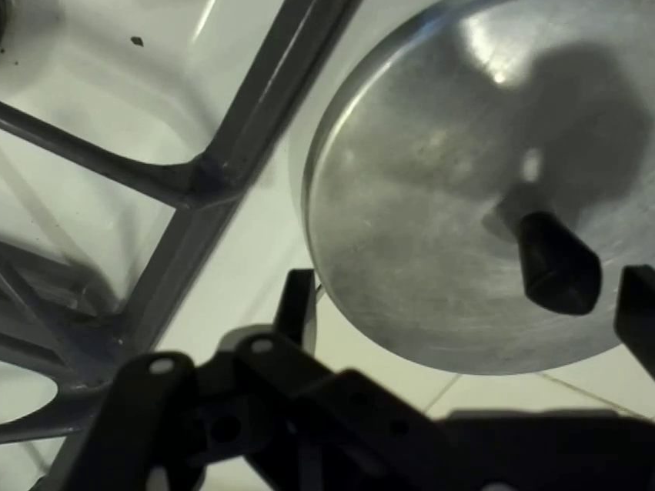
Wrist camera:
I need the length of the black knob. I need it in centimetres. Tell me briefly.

Measured end to end, the black knob is approximately 3.3 centimetres.

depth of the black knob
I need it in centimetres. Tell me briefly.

From the lens, the black knob is about 16.3 centimetres away.

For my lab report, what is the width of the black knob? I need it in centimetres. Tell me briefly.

The black knob is approximately 2.2 centimetres in width.

